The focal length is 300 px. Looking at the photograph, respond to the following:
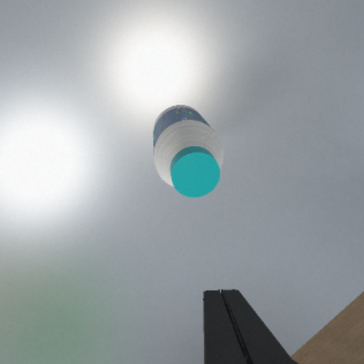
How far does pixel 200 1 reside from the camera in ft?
0.833

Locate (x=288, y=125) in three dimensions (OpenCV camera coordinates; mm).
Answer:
(94, -51, 302)

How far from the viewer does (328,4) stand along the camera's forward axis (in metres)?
0.268

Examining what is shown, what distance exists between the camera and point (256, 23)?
26.6cm

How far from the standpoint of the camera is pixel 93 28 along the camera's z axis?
0.819 feet

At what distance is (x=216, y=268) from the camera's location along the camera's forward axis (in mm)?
361

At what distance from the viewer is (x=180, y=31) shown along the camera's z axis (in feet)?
0.852

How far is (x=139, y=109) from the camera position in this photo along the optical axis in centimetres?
27.9

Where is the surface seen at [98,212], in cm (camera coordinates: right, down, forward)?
(-9.4, 3.4, 31.5)

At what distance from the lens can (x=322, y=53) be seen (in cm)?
28.2

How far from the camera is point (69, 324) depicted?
0.375m
